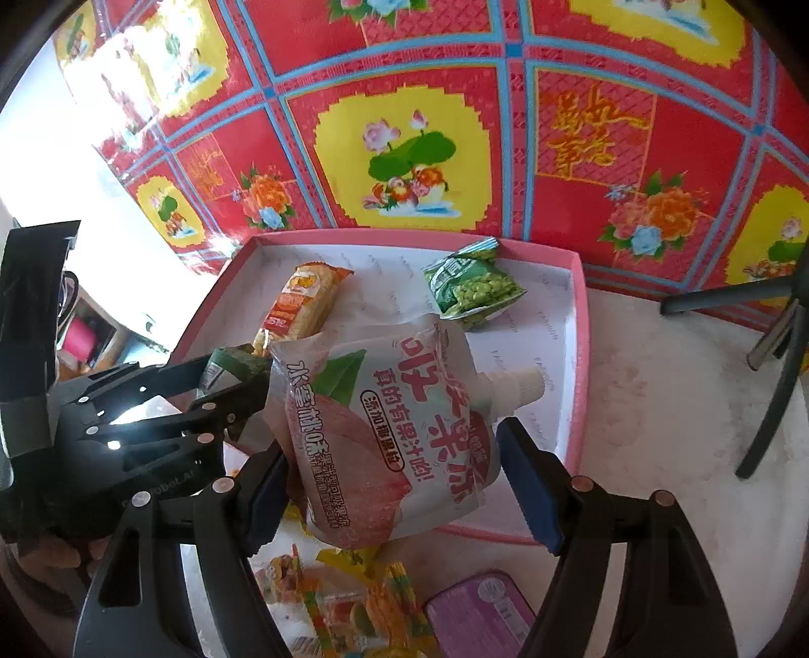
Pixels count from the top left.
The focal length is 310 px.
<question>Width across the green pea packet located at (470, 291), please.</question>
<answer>4.5 centimetres</answer>
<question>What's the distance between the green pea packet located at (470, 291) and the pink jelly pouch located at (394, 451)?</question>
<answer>11.5 centimetres</answer>
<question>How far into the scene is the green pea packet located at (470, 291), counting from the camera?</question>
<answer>17.5 centimetres</answer>
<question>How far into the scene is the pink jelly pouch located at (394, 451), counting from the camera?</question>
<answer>8.5 centimetres</answer>
